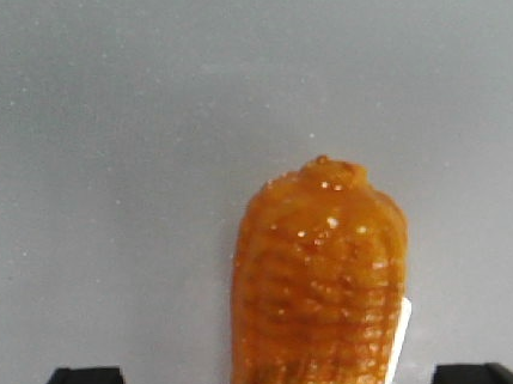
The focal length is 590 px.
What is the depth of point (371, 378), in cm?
13.9
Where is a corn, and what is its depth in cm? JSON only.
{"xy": [318, 279], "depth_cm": 13.1}
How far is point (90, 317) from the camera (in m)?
0.180
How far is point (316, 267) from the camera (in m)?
0.131
